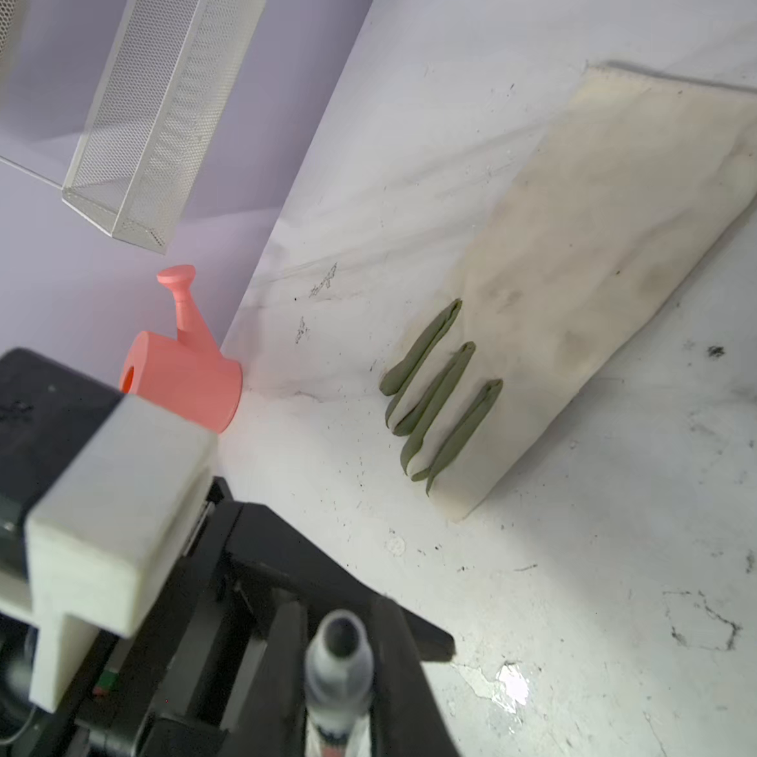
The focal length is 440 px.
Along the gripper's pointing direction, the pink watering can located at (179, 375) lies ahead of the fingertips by 38cm.
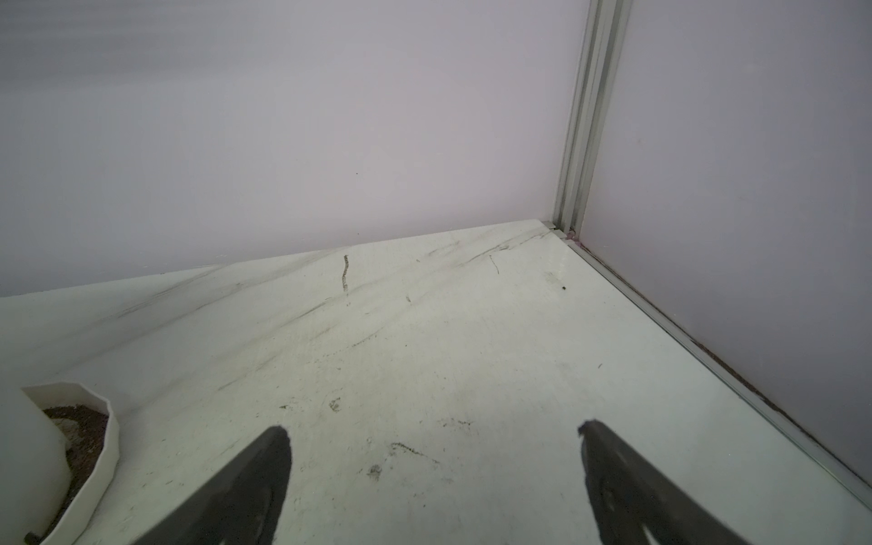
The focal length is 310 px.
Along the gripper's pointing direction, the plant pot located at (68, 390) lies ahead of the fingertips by 10cm.
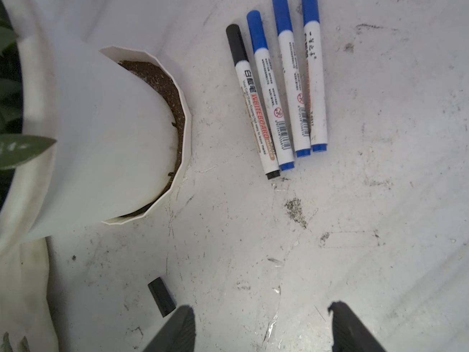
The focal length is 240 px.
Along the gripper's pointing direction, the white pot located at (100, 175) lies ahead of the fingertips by 8cm.
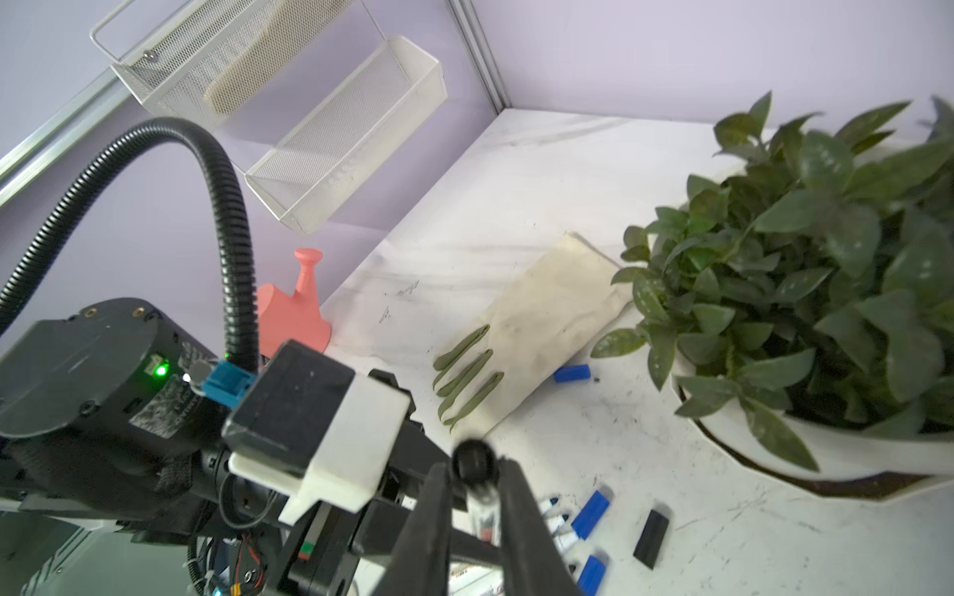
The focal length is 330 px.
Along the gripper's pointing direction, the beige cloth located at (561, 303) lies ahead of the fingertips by 27cm.
